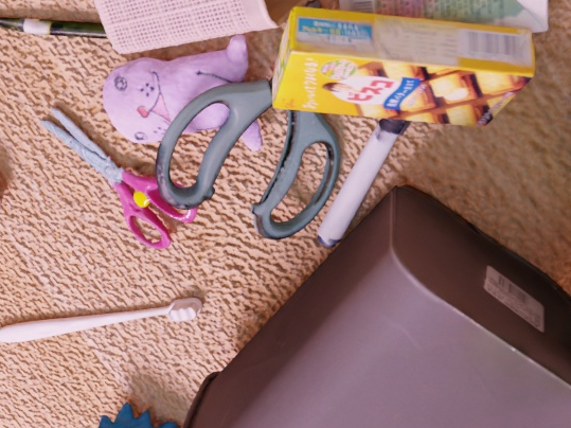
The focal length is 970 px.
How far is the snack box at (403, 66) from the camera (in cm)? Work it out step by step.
Opposite edges: (277, 56), (528, 81)
Physical size across the view ≈ 15.0 cm
Size in the image = √((528 - 277)² + (81 - 56)²) = 252 px
Distance from the camera = focal length · physical size / size in the image = 970 · 15.0 / 252 = 57.7 cm
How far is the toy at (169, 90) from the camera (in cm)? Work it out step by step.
Opposite edges: (112, 125), (258, 125)
Physical size across the view ≈ 9.8 cm
Size in the image = 258 - 112 = 146 px
Distance from the camera = focal length · physical size / size in the image = 970 · 9.8 / 146 = 65.1 cm
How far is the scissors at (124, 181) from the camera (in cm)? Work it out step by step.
Opposite edges: (51, 110), (193, 220)
Physical size across the view ≈ 13.0 cm
Size in the image = √((193 - 51)² + (220 - 110)²) = 180 px
Distance from the camera = focal length · physical size / size in the image = 970 · 13.0 / 180 = 70.1 cm
